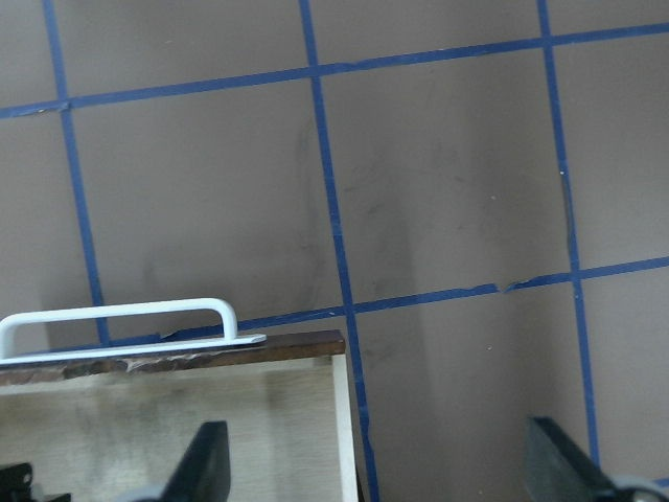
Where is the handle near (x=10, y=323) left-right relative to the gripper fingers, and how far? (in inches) left 10
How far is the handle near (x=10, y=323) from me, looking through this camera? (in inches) 13
